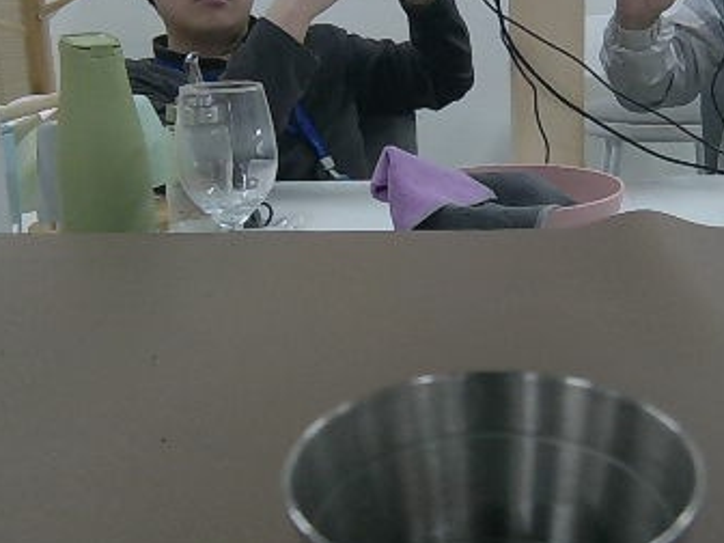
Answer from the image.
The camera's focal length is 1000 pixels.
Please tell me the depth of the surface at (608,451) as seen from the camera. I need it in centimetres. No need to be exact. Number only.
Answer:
20
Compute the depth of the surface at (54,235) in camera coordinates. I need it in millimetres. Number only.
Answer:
725
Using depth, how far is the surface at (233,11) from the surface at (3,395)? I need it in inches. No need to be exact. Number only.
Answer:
40
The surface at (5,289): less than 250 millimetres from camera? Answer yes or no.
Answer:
No.
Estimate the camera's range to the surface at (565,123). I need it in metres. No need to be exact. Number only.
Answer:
1.21
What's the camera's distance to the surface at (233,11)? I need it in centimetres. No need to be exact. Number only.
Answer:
138
